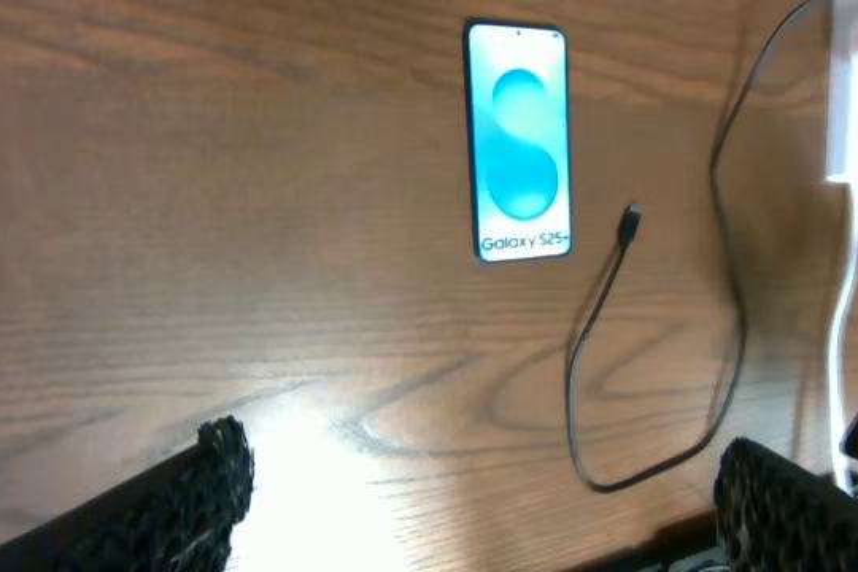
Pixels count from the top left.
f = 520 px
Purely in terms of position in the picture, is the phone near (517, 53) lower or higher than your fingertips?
higher
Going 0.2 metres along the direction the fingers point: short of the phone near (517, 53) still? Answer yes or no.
yes
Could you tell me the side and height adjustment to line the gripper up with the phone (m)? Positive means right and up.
(+0.023, +0.061)
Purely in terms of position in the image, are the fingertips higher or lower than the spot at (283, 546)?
higher
